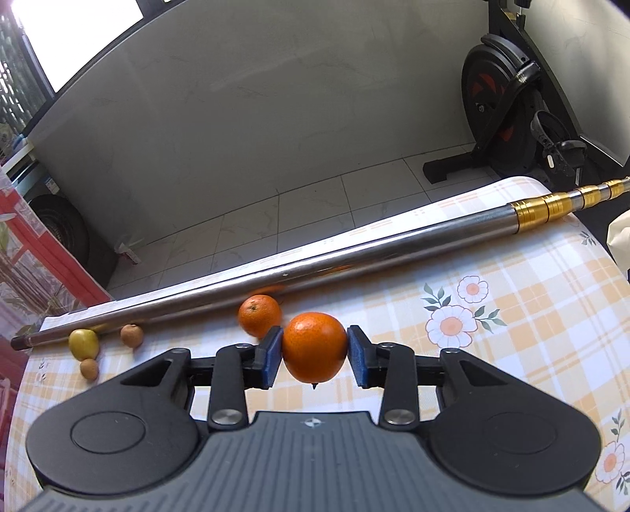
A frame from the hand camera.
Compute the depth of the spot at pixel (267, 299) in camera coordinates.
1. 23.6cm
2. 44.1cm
1.
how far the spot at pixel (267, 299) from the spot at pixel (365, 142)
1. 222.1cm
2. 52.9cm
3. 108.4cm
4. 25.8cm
3.
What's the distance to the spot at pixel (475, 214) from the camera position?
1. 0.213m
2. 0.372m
1.
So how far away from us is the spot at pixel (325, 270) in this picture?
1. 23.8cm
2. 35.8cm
1.
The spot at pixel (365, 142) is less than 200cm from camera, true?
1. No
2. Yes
2.
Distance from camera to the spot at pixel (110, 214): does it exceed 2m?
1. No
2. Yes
1.
